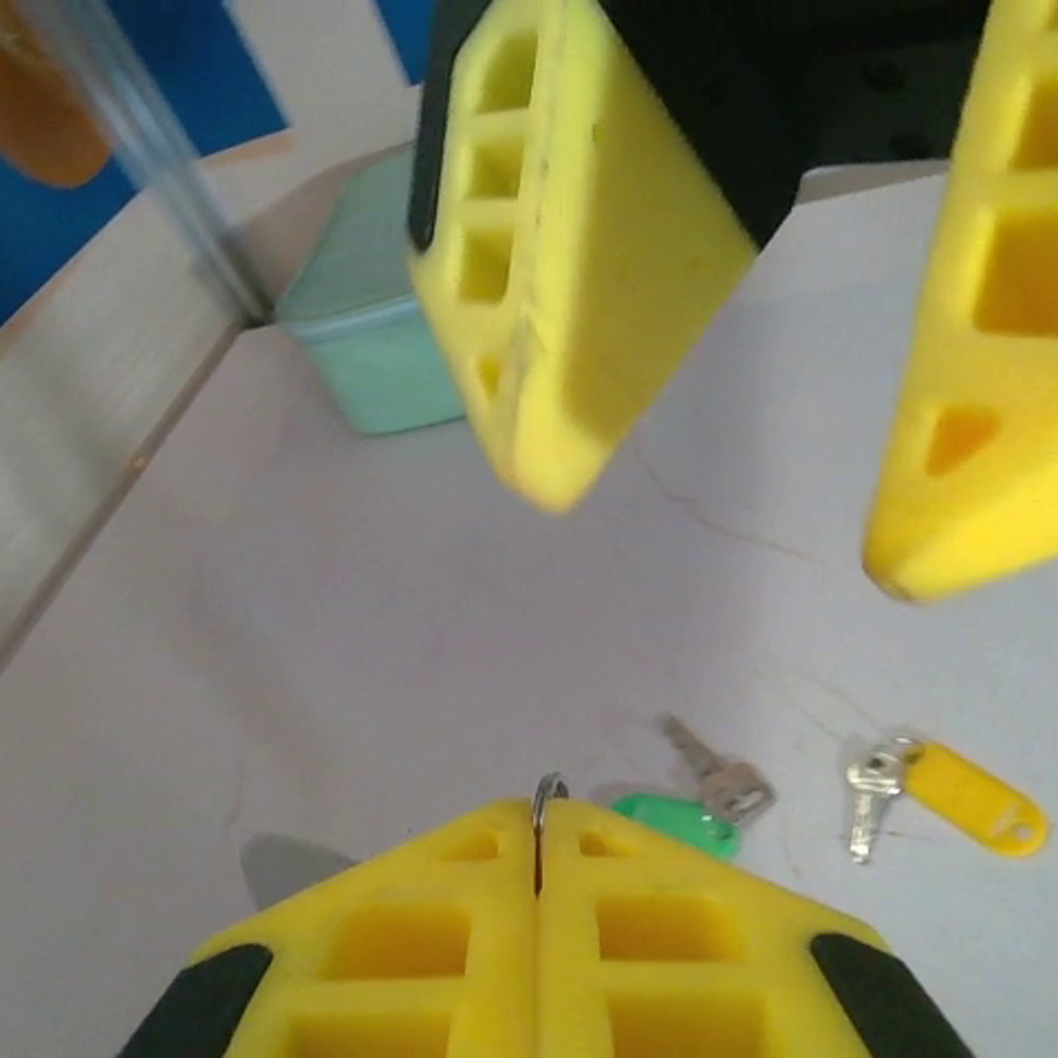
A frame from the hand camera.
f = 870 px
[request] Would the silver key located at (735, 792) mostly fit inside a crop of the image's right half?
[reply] Yes
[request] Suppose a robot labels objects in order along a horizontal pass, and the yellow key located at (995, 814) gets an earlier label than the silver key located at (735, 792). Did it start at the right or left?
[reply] Right
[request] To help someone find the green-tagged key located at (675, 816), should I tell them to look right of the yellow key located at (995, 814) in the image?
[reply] No
